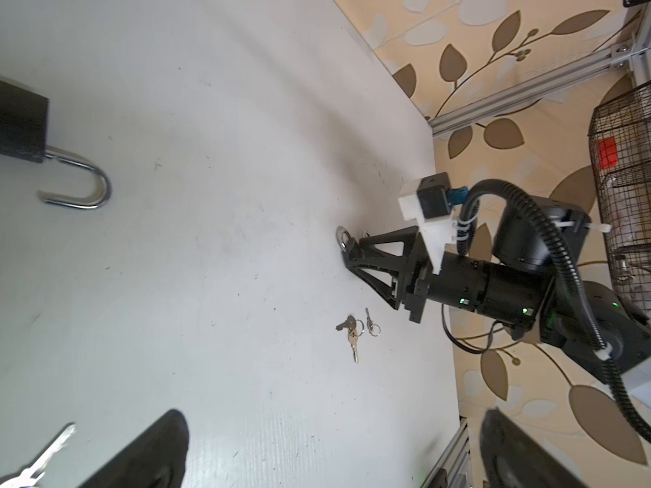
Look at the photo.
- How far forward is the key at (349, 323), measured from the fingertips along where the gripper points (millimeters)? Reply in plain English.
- Ignoring sideways offset, the key at (349, 323) is ahead of the fingertips along the gripper's axis by 235 mm.
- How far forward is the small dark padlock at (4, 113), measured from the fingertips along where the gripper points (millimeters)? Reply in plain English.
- Ignoring sideways offset, the small dark padlock at (4, 113) is ahead of the fingertips along the gripper's axis by 94 mm.
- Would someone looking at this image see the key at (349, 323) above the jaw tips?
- Yes.
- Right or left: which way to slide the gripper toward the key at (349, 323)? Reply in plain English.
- To center on the key at (349, 323), the arm must translate right.
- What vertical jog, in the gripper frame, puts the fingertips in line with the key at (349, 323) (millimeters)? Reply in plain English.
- The TCP, moving up or down in the tool frame to center on the key at (349, 323), needs to go 145 mm down.
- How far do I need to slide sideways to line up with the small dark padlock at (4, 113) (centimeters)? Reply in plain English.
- The side offset from the fingertips to the small dark padlock at (4, 113) works out to 15.6 cm to the left.
